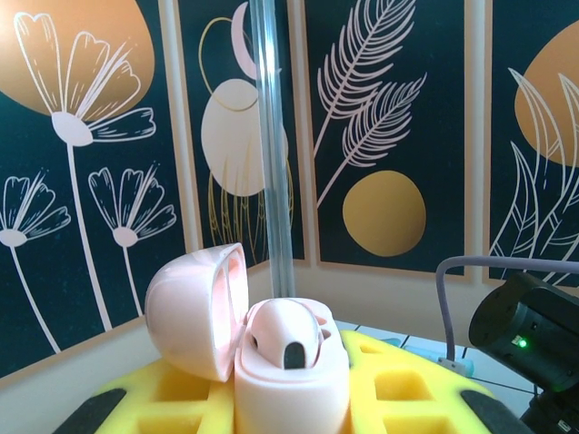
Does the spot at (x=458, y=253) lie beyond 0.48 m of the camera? yep
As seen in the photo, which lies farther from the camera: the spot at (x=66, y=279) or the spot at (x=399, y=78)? the spot at (x=399, y=78)
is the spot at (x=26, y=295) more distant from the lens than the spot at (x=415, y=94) nope
